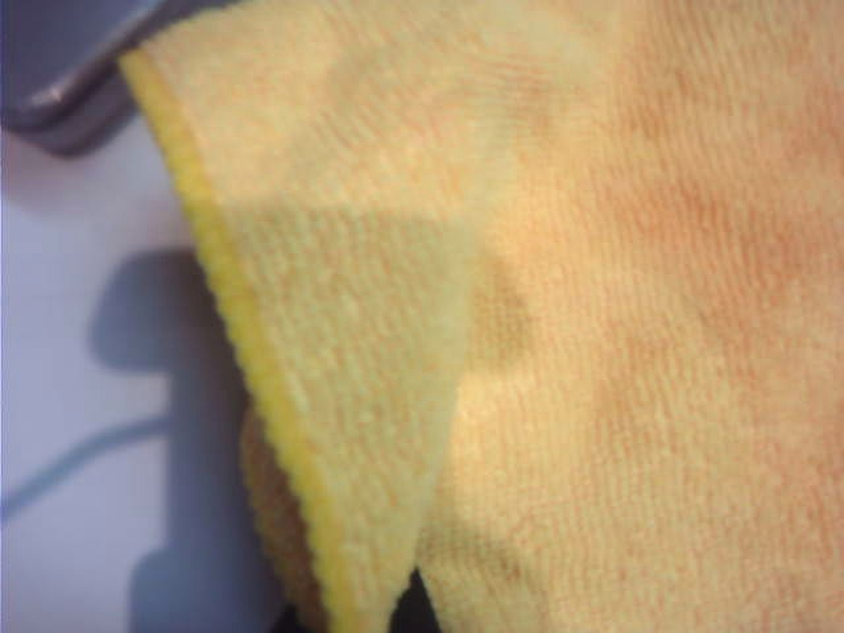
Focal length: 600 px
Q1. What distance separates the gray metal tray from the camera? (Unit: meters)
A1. About 0.104 m

